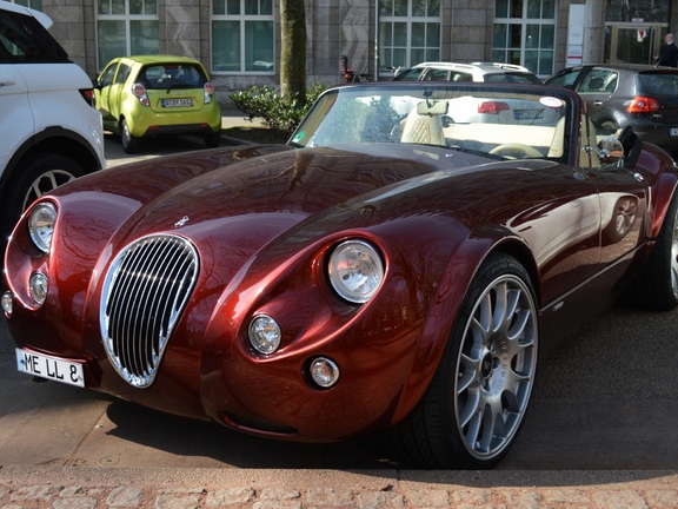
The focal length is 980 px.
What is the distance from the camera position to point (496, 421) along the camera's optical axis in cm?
361

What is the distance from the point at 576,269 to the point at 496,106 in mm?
1087

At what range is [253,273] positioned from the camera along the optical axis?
3.25 m

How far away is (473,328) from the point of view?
3.43 meters

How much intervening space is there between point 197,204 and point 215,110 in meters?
13.1

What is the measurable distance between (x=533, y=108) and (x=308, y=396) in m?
2.43

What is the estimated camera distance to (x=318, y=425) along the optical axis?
3.17m

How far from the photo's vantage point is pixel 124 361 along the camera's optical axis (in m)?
3.42

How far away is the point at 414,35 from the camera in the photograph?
2702 centimetres

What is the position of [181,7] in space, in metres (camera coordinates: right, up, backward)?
(-4.07, 6.39, -25.27)

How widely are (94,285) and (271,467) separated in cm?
92

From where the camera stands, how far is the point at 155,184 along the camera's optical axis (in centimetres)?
417

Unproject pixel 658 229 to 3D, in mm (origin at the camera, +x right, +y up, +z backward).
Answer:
(1785, 141, -5456)

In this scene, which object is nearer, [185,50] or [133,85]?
[133,85]

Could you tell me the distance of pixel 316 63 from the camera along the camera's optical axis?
25779mm

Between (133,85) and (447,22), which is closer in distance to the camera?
(133,85)

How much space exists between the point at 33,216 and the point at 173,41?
73.1 feet

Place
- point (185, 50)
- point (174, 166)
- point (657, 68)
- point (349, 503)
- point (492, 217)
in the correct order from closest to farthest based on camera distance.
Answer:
point (349, 503) < point (492, 217) < point (174, 166) < point (657, 68) < point (185, 50)

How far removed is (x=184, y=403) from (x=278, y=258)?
23.3 inches

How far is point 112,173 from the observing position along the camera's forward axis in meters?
4.38

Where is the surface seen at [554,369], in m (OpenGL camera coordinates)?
(1.06, -0.56, -4.80)

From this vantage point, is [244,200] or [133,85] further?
[133,85]

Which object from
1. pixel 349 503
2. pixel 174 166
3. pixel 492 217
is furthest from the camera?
pixel 174 166
